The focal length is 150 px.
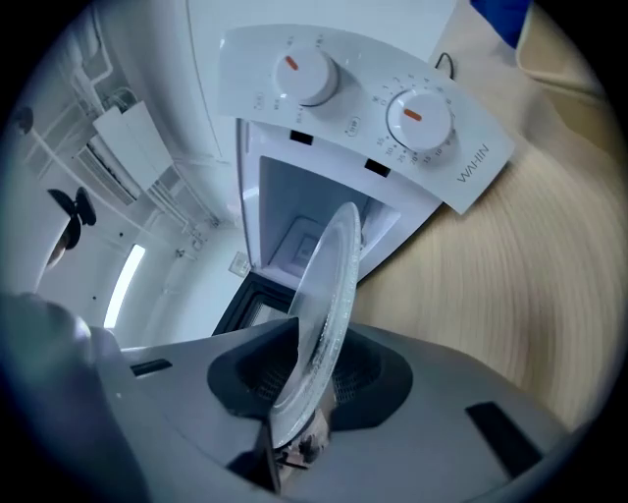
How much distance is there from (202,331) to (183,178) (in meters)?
2.763

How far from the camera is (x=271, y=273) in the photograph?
1.224ft

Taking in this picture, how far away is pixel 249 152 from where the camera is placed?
148mm

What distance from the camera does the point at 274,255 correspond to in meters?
0.398

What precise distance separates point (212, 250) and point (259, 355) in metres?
3.470

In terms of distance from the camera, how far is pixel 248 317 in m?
0.311

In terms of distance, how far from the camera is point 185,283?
2.489 m

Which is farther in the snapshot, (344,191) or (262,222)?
(344,191)

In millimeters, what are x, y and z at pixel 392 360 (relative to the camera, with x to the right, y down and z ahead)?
(37, 51, 54)

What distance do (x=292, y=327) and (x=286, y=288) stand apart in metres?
0.288

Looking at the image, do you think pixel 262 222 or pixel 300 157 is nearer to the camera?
pixel 300 157

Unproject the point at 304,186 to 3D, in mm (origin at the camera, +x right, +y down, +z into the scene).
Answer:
(-26, -189, 430)

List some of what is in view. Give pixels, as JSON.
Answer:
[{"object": "dial panel", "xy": [363, 109]}]

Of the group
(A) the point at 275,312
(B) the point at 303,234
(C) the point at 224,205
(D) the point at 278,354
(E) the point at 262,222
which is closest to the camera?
(D) the point at 278,354

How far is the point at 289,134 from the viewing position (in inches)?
4.83

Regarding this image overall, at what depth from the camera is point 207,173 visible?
1.539 m

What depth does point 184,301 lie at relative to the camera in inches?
93.69

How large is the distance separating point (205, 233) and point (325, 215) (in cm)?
330.5
